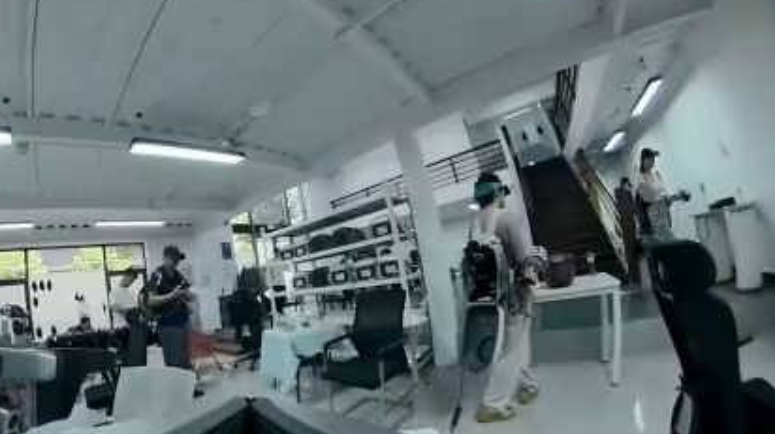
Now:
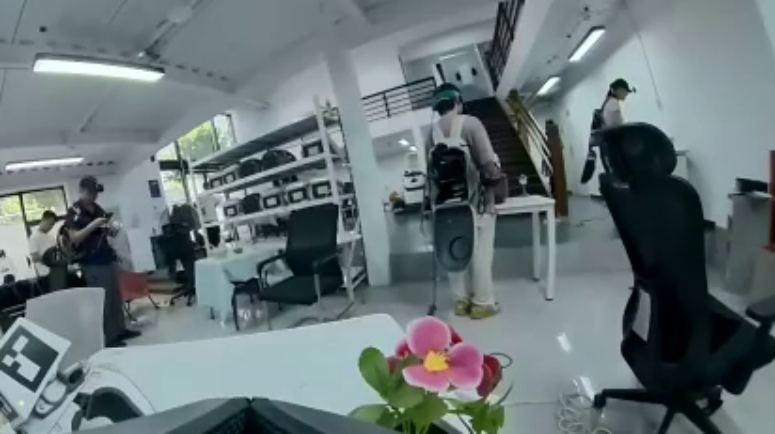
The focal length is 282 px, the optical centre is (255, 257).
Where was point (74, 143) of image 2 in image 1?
[158, 208]
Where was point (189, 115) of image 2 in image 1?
[263, 187]
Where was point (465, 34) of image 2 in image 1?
[529, 91]
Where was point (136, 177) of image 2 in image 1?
[210, 239]
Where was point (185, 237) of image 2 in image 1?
[253, 303]
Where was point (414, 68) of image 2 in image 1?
[481, 131]
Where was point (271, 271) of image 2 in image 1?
[337, 348]
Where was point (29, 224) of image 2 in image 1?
[108, 274]
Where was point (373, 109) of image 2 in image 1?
[440, 175]
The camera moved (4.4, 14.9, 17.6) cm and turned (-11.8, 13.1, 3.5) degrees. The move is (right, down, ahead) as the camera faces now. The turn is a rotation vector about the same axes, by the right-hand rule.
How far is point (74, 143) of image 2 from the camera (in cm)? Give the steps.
Same point in image 1: (158, 208)
Lens distortion: too large to triangulate
Estimated depth: about 371.9 cm
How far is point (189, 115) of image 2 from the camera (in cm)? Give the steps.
Same point in image 1: (263, 187)
Lens distortion: too large to triangulate
Estimated depth: about 418.7 cm
